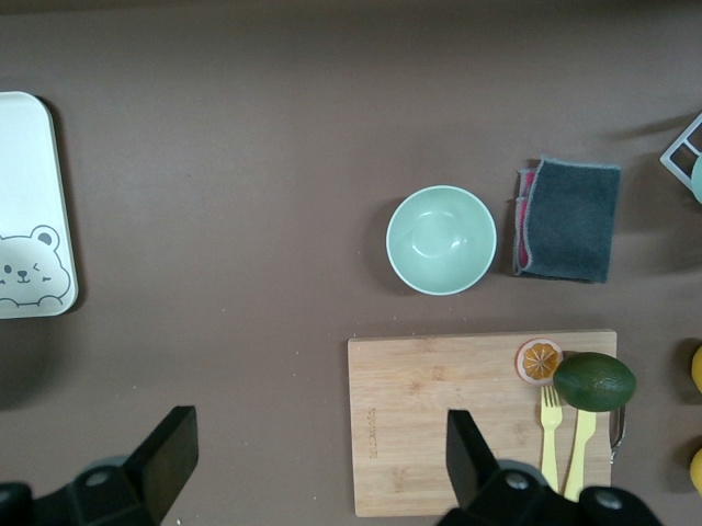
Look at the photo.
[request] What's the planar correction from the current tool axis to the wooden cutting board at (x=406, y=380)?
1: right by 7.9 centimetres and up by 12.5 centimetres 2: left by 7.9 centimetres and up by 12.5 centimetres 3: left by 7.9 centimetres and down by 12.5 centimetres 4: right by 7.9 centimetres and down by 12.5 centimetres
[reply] 4
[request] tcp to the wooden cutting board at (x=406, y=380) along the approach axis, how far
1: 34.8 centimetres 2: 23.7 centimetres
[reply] 1
